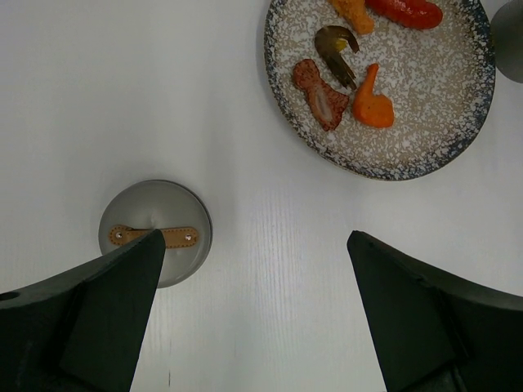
In which horizontal direction in the image must the speckled plate seen at (436, 73) be moved to line up with the gripper? Return JSON.
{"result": "left"}

Judging by the photo, is the food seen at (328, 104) more to the left or more to the right than the disc? Return JSON.
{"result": "right"}

To get to the disc, what vertical direction in the photo does the speckled plate seen at (436, 73) need to move in? Return JSON.
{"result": "down"}

